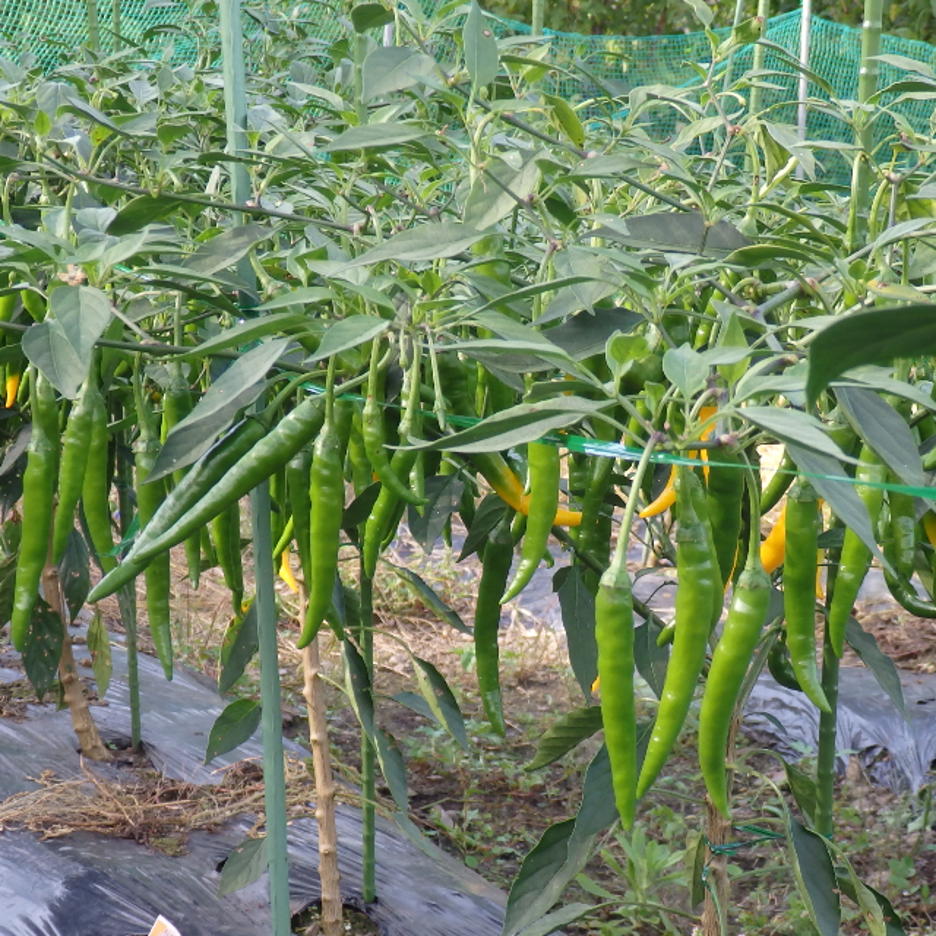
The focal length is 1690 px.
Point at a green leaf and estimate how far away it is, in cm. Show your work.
Position in the image: (217, 408)
Opposite edges: (151, 480), (282, 338)
Apparent size = √((282 - 151)² + (480 - 338)²) = 193 px
Real size ≈ 8.8 cm
Distance = focal length · real size / apparent size = 1690 · 8.8 / 193 = 77.1 cm
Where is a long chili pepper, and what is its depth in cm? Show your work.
Position in the image: (619, 660)
Opposite edges: (625, 827), (651, 438)
Apparent size = √((651 - 625)² + (827 - 438)²) = 390 px
Real size ≈ 15.9 cm
Distance = focal length · real size / apparent size = 1690 · 15.9 / 390 = 68.9 cm
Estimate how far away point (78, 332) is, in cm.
72.6
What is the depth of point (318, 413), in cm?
77.2
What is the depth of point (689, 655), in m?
0.689
